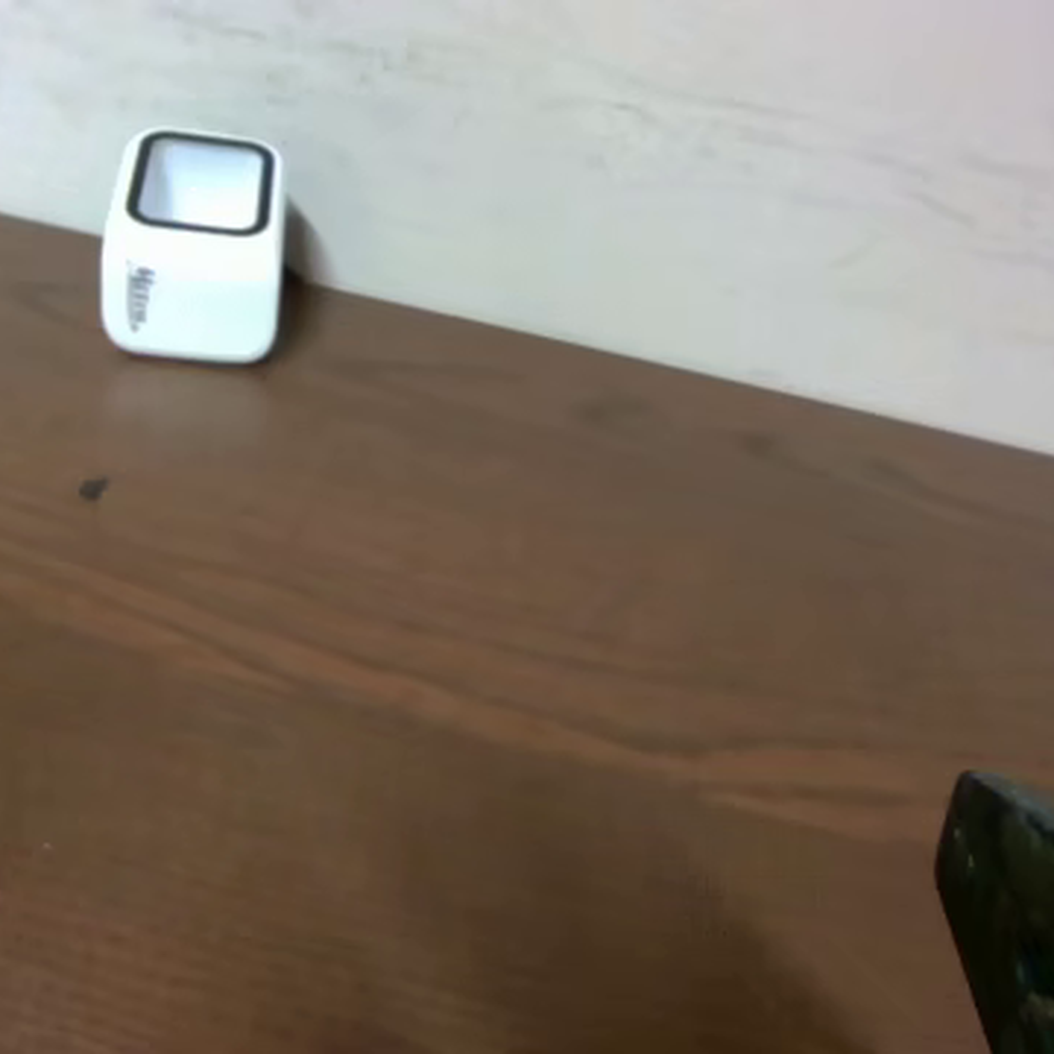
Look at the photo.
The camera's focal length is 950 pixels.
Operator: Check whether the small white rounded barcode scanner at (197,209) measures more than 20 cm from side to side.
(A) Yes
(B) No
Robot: (B) No
